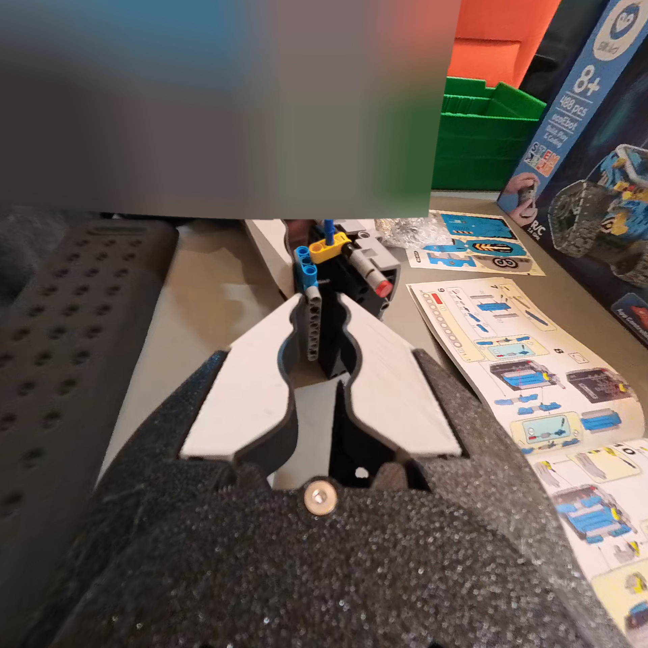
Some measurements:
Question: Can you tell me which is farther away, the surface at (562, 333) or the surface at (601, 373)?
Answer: surface at (562, 333)

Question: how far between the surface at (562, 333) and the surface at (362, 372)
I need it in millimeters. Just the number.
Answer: 276

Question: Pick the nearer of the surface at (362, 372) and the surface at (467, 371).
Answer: surface at (362, 372)

